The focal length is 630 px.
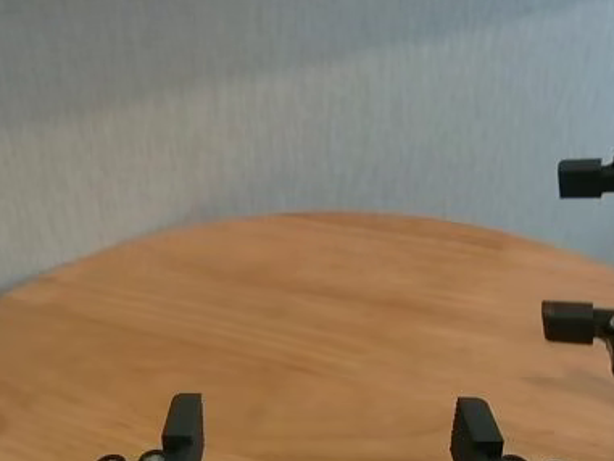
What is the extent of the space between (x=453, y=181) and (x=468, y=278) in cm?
38.8

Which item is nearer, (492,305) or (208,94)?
(492,305)

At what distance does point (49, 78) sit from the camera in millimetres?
459

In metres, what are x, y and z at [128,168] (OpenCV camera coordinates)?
(-0.150, -0.052, 0.528)

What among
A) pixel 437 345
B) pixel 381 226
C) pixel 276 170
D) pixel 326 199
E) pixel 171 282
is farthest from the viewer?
pixel 326 199

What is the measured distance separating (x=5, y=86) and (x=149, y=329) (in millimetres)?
199

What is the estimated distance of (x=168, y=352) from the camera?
1.366 feet

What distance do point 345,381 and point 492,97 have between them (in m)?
0.572

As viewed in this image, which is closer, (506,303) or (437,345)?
(437,345)

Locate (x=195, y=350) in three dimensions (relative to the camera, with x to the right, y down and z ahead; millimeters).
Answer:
(-74, 80, 418)

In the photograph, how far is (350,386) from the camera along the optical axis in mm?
386

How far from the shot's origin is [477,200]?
915mm

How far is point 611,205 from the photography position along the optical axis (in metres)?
1.254

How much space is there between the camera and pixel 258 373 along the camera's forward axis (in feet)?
1.303

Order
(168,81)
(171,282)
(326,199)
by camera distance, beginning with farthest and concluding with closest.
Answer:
1. (326,199)
2. (168,81)
3. (171,282)

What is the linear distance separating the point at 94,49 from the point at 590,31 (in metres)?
0.764

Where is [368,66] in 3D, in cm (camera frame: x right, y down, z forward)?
(6.4, -17.1, 67.3)

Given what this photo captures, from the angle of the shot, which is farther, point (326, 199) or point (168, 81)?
point (326, 199)

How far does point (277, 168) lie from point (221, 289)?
0.640 ft

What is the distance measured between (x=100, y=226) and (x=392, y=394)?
0.290 meters

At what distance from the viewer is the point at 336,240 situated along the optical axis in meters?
0.544

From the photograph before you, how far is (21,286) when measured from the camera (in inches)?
19.28

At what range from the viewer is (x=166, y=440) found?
148 mm
